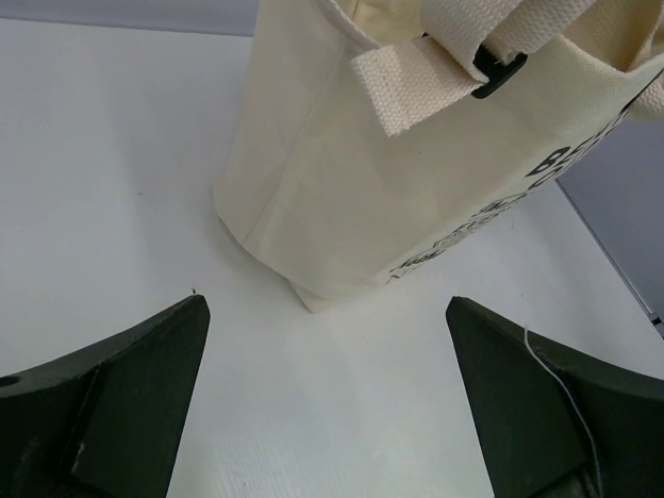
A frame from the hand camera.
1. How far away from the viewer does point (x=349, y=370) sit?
0.435m.
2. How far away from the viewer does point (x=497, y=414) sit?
0.108m.
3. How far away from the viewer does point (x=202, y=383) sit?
0.378m.
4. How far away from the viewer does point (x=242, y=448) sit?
0.363m.
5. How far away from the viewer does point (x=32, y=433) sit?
0.063m.
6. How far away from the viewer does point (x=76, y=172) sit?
0.434m.
